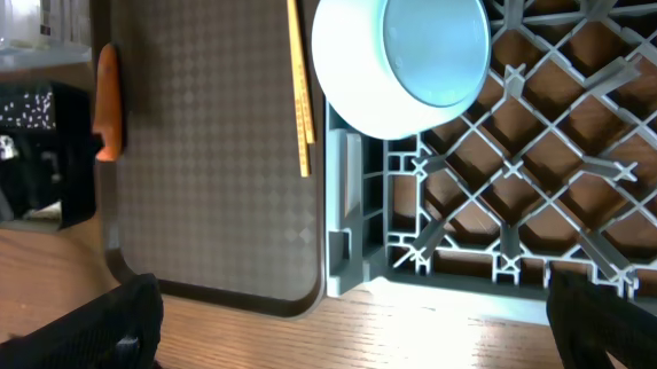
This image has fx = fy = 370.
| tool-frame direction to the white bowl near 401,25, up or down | up |
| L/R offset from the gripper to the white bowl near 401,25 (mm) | right by 22 |
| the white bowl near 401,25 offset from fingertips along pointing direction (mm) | 139 |
